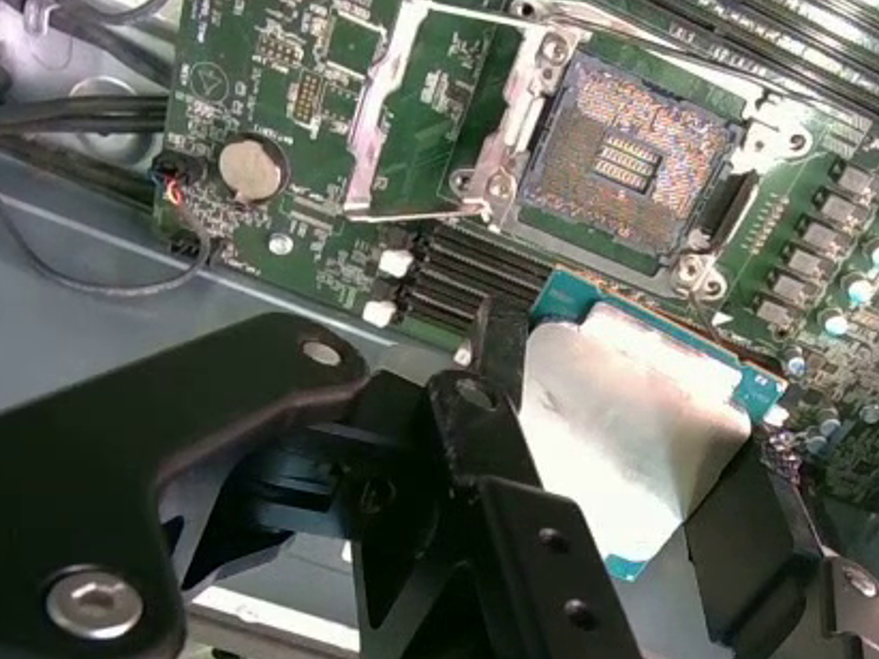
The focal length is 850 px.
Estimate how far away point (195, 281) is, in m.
0.292
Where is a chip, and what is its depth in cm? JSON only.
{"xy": [627, 161], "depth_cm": 27.5}
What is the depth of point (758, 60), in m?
0.256
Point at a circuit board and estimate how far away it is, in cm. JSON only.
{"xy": [809, 150], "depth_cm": 27.2}
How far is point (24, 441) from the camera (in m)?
0.072
